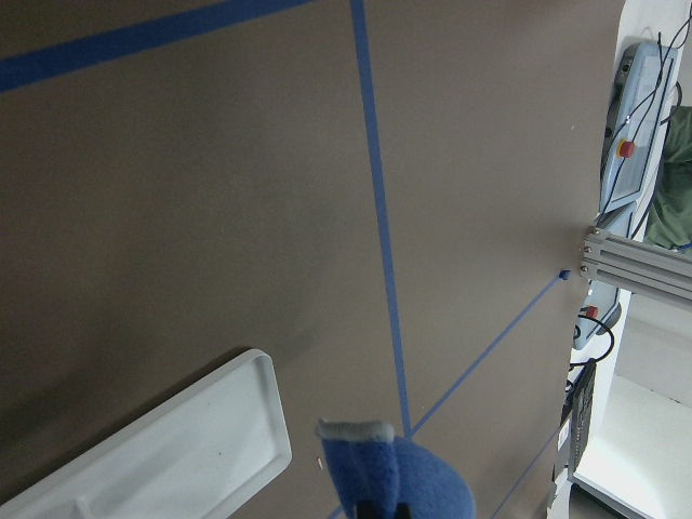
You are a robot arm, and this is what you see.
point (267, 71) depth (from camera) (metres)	0.254
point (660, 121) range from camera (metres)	1.043
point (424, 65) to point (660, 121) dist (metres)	0.940
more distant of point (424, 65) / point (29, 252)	point (424, 65)
